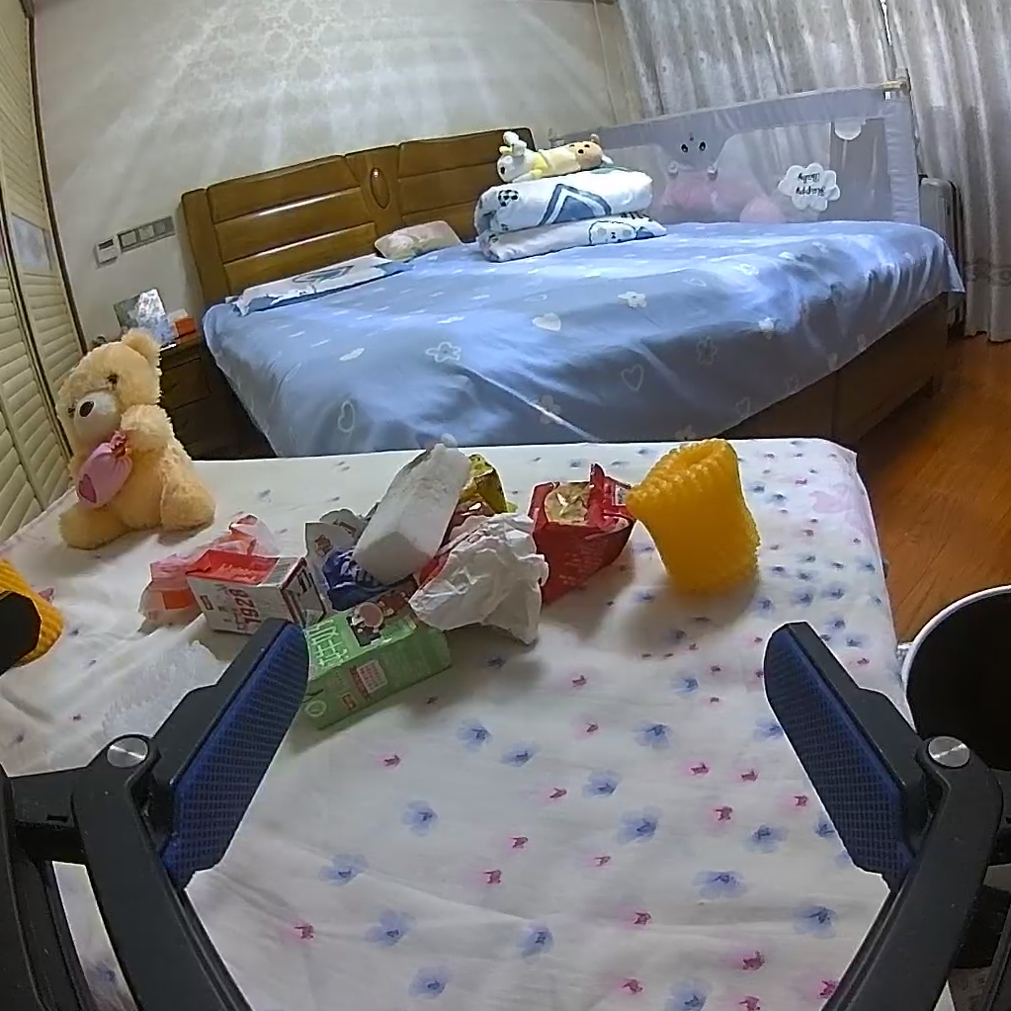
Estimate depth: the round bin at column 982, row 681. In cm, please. ~28.4 cm.
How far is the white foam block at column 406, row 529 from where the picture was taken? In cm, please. ~30.6 cm.
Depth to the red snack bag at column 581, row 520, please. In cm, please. ~34.8 cm.
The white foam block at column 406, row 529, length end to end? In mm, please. ~84 mm.
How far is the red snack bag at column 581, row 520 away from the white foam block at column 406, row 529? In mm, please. ~101 mm.
